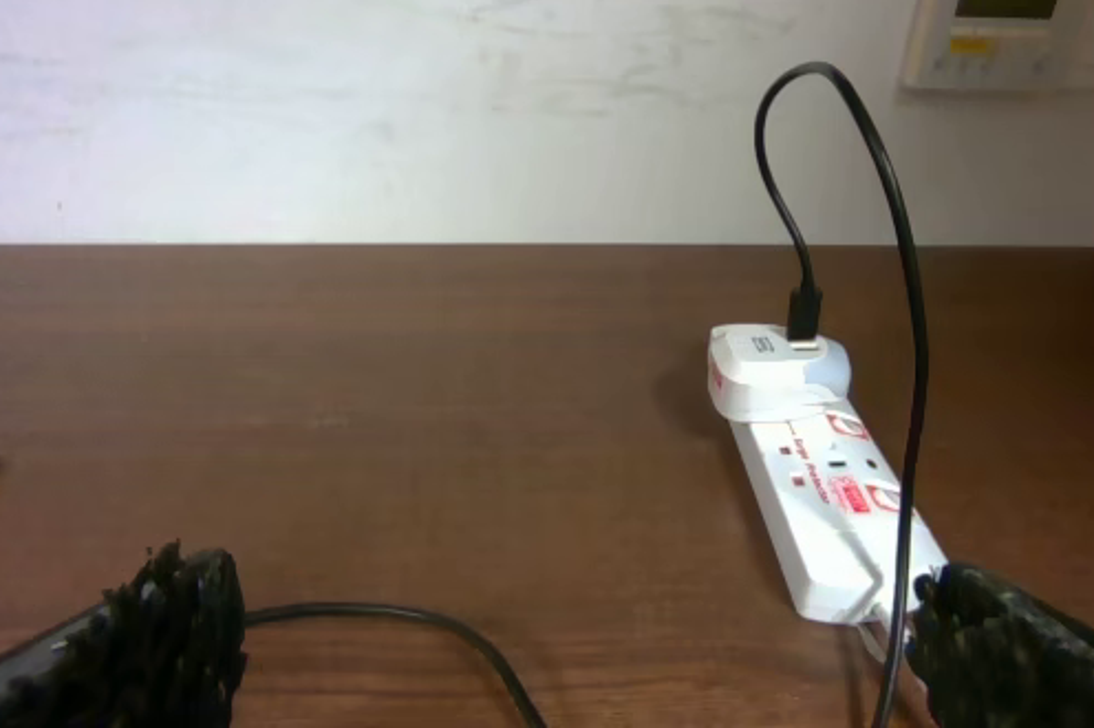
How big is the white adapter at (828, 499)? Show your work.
True size ≈ 15.6 cm
Endpoints: (759, 325), (876, 620)
Size in pixels = √((876 − 759)² + (620 − 325)²) = 317 px
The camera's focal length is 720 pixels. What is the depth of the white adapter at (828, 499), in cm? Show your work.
Distance from the camera = focal length × true size ÷ size in pixels = 720 × 15.6 ÷ 317 = 35.4 cm
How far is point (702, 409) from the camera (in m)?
0.424
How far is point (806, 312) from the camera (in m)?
0.371
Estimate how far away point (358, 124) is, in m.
0.569
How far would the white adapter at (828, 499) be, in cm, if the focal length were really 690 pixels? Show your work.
Distance from the camera = focal length × true size ÷ size in pixels = 690 × 15.6 ÷ 317 = 34.0 cm
